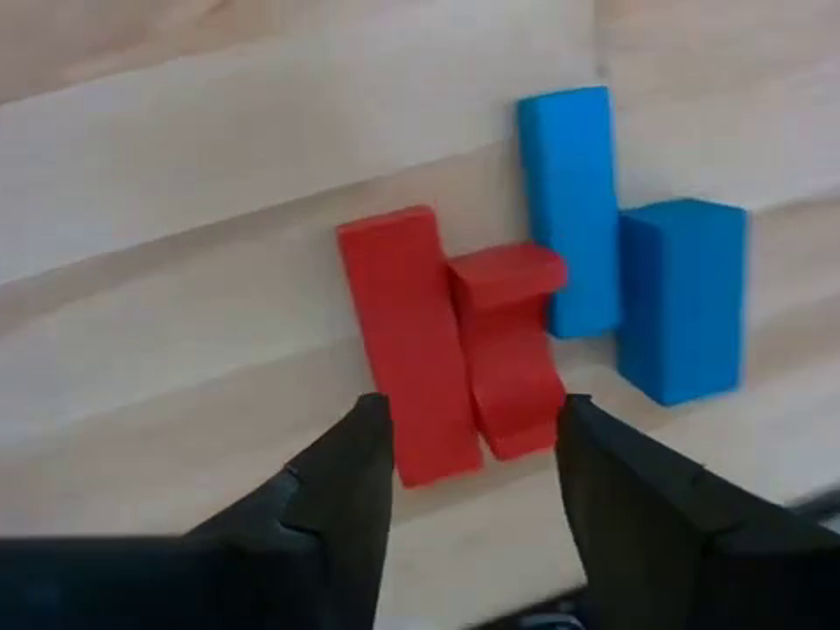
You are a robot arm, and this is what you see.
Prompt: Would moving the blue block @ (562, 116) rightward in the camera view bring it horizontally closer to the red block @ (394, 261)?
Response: no

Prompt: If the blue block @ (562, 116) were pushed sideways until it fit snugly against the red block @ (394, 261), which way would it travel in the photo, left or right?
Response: left

